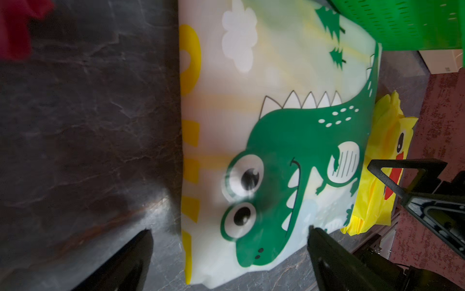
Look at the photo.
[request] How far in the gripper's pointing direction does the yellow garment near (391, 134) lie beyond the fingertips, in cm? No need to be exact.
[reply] 20 cm
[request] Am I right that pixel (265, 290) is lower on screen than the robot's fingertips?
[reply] Yes
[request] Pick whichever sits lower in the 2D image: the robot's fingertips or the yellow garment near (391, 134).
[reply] The robot's fingertips
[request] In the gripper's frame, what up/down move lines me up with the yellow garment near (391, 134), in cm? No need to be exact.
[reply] 3 cm down
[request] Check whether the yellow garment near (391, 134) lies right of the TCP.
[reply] Yes
